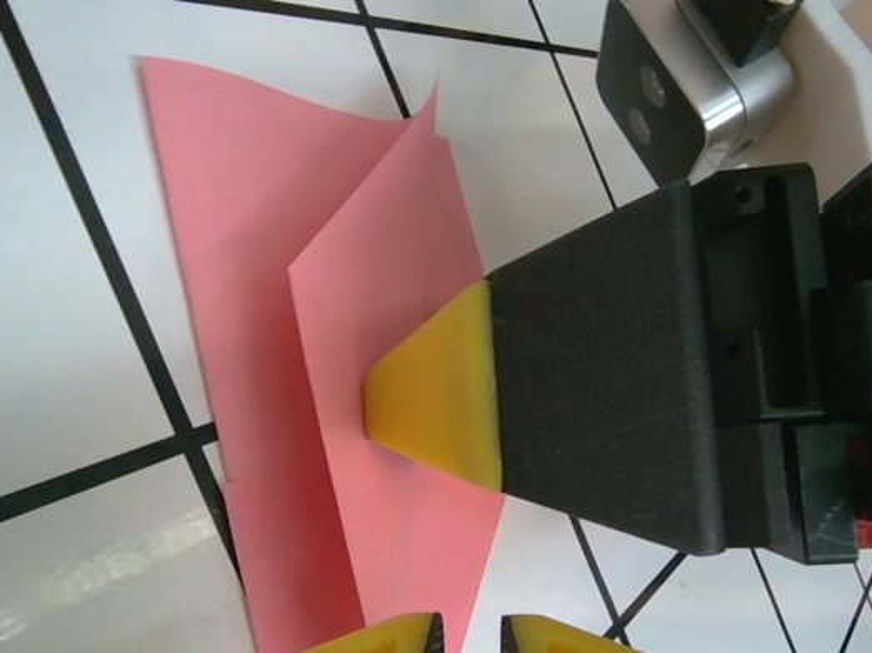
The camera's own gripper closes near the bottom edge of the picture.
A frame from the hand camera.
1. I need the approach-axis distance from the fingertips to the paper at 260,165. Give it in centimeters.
Estimated 10cm.
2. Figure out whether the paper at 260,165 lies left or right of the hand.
The paper at 260,165? left.
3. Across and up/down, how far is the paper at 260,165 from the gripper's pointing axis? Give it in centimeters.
Move 5cm left and 5cm up.
